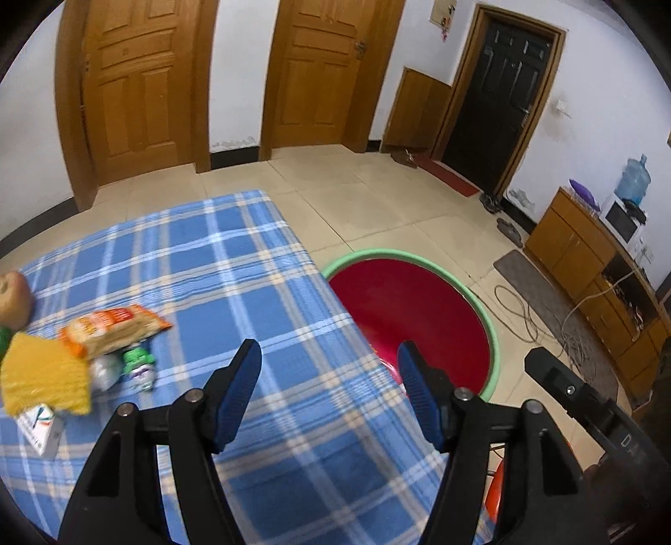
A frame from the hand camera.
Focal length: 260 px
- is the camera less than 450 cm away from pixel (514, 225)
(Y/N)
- Y
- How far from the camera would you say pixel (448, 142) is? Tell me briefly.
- 236 cm.
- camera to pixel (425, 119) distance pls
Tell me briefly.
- Roughly 210 cm.
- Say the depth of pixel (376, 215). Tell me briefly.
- Maybe 142 cm.
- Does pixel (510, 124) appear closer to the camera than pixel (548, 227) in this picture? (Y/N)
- N
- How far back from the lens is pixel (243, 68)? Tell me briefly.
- 108 cm or so.
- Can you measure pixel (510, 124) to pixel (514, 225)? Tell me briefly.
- It's about 99 cm.
